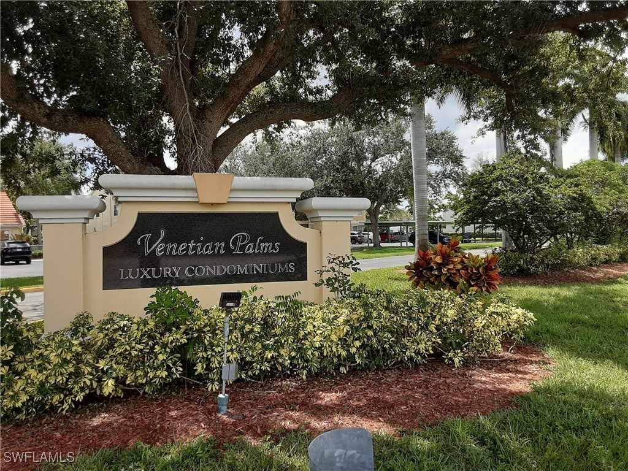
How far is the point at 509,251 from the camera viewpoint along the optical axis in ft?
38.4

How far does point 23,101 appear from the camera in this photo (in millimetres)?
5617

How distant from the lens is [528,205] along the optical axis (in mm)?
10102

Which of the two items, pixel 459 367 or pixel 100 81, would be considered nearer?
pixel 459 367

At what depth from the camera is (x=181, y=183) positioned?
4863 mm

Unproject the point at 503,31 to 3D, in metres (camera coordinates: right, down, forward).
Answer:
(3.31, -3.56, 6.40)

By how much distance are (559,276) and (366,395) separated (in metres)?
9.57

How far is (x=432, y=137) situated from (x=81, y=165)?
74.4 ft

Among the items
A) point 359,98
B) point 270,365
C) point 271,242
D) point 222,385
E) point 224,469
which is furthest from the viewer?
point 359,98

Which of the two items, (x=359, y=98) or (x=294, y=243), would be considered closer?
(x=294, y=243)

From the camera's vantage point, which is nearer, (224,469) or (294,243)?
(224,469)

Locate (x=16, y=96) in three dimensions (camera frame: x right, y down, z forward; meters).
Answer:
(-4.50, -2.10, 5.54)

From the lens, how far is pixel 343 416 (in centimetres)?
321

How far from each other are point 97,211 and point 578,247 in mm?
14364

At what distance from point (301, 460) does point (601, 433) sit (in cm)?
242

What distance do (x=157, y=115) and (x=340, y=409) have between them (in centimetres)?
725

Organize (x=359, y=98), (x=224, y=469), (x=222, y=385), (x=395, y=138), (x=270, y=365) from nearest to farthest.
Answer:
(x=224, y=469)
(x=222, y=385)
(x=270, y=365)
(x=359, y=98)
(x=395, y=138)

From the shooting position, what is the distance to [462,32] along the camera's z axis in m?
7.14

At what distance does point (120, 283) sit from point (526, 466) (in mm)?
4707

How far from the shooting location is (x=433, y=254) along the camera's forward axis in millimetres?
6090

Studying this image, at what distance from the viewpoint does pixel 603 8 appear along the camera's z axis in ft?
21.7

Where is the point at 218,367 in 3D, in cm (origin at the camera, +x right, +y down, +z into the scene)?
(-95, 131, 363)

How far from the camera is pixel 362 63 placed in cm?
749
